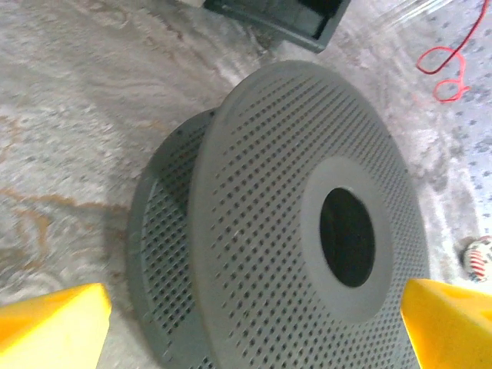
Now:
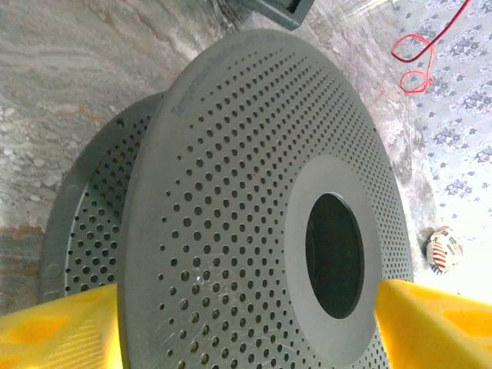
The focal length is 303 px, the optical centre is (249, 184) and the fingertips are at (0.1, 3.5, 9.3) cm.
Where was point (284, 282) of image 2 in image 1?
[300, 248]
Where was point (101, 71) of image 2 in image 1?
[167, 96]
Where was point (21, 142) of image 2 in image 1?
[116, 147]
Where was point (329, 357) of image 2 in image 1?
[339, 315]
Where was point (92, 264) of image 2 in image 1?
[160, 235]
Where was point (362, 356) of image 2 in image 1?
[369, 320]
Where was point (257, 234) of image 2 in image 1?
[278, 210]
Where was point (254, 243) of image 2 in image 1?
[276, 216]
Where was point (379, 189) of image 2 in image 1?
[392, 187]
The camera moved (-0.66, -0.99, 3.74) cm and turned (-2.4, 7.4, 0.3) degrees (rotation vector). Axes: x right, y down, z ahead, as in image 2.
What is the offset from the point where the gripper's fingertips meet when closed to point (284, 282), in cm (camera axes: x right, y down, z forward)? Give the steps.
Same point in image 1: (300, 248)
Lens distortion: small
Without the rotation = (300, 248) rotated by (2.4, -7.4, -0.3) degrees = (260, 234)
Shift in y = 234 − 282 = -48 px
Pixels from centre = 234 − 184 = 50 px
Depth = (focal length × move down − pixels from centre × move ahead) / shift = (303 × (-0.99) − 50 × 3.74) / (-48) = (-299.97 − 187) / (-48) = -486.97 / (-48) = 10.1 cm
Right of the camera = (x − centre x) × depth / focal length = (284 − 249) × 10.1 / 303 = 1.2 cm
Down from the camera = (y − centre y) × depth / focal length = (282 − 184) × 10.1 / 303 = 3.3 cm
Offset = (right, down, depth) − fingertips = (1.2, 3.3, 10.1) − (0.1, 3.5, 9.3) = (1.1, -0.2, 0.8) cm
Is that point where the fingertips would close? maybe
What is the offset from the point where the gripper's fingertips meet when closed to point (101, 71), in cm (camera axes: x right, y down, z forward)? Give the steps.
Same point in image 1: (167, 96)
Lens distortion: small
Without the rotation = (167, 96) rotated by (2.4, -7.4, -0.3) degrees = (121, 78)
Shift in x = 121 − 101 = 20 px
Pixels from centre = 121 − 249 = -128 px
Depth = (focal length × move right − pixels from centre × move ahead) / shift = (303 × (-0.66) − (-128) × 3.74) / 20 = (-199.98 − (-478.72)) / 20 = 278.74 / 20 = 13.9 cm
Right of the camera ≈ -6.9 cm
Down from the camera ≈ -5.3 cm
Offset = (right, down, depth) − fingertips = (-6.9, -5.3, 13.9) − (0.1, 3.5, 9.3) = (-7.0, -8.8, 4.6) cm
Is that point where the fingertips would close? no
